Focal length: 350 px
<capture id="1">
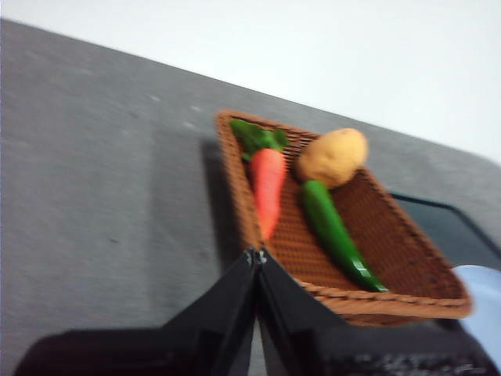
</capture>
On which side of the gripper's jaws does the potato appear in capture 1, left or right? right
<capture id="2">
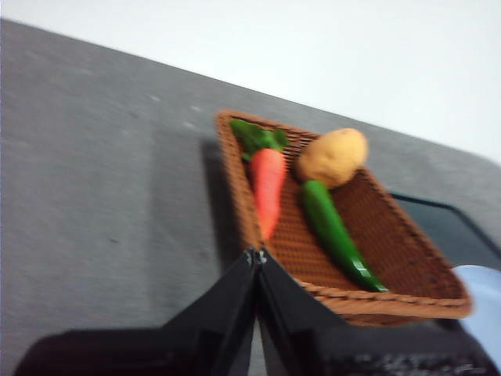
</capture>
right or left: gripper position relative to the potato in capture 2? left
